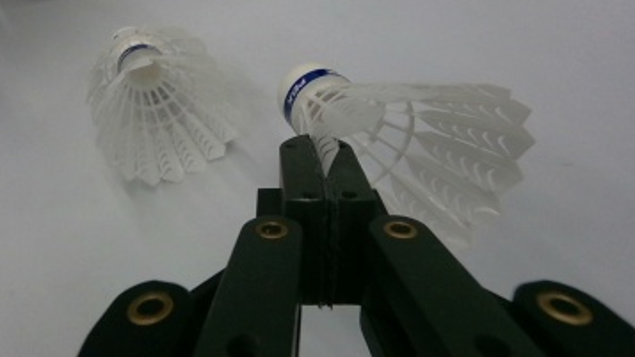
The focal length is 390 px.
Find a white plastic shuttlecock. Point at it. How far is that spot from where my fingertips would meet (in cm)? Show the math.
Where the fingertips would meet: pixel (309, 165), depth ≈ 11.2 cm
White plastic shuttlecock: pixel (160, 102), depth ≈ 20.0 cm
Forward = object depth − fingertip depth = 20.0 − 11.2 = 8.8 cm
Right of the fingertips ≈ -7.0 cm
Down from the fingertips ≈ -2.8 cm
Straight-line distance = √(forward² + right² + down²) = √(8.8² + (-7.0)² + (-2.8)²) = 11.6 cm
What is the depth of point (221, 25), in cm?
26.2
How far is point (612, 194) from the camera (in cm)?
16.9
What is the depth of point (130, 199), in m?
0.186
